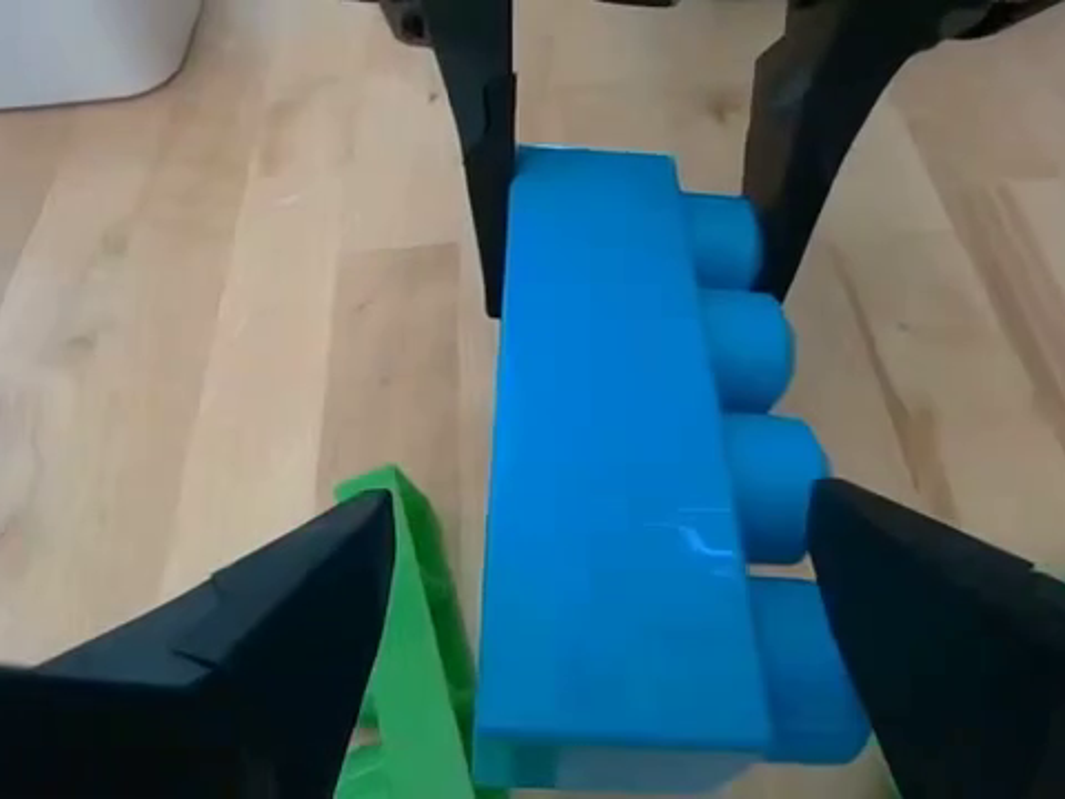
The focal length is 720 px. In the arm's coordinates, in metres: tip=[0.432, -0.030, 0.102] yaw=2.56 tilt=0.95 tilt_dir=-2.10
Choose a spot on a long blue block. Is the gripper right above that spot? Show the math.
Long blue block: pixel (655, 686)
Going straight down, the gripper lands at: (591, 532)
Gap right in the picture ≈ 0.005 m
Gap up in the picture ≈ -0.026 m
Picture right, in the arm's axes = (cos(yaw), sin(yaw)) = (cos(2.56), sin(2.56)) = (-0.836, 0.549)
Picture up, in the arm's axes = (-sin(yaw), cos(yaw)) = (-0.549, -0.836)
Move = gap right × picture right + gap up × picture up = 0.005 × (-0.836, 0.549) + (-0.026) × (-0.549, -0.836) = (0.010, 0.024) m
Target = tip + move = (0.432, -0.030) + (0.010, 0.024) = (0.442, -0.006) m
Distance to move = √(0.010² + 0.024²) = 0.026 m
Lined up (within 0.02 m)? 0.026 ≥ 0.02, so no
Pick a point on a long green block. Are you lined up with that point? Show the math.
Long green block: pixel (409, 764)
Going straight down, the gripper lands at: (591, 532)
Gap right in the picture ≈ -0.042 m
Gap up in the picture ≈ -0.022 m
Picture right, in the arm's axes = (cos(yaw), sin(yaw)) = (cos(2.56), sin(2.56)) = (-0.836, 0.549)
Picture up, in the arm's axes = (-sin(yaw), cos(yaw)) = (-0.549, -0.836)
Move = gap right × picture right + gap up × picture up = -0.042 × (-0.836, 0.549) + (-0.022) × (-0.549, -0.836) = (0.047, -0.005) m
Target = tip + move = (0.432, -0.030) + (0.047, -0.005) = (0.479, -0.035) m
Distance to move = √(0.047² + (-0.005)²) = 0.047 m
Lined up (within 0.02 m)? 0.047 ≥ 0.02, so no
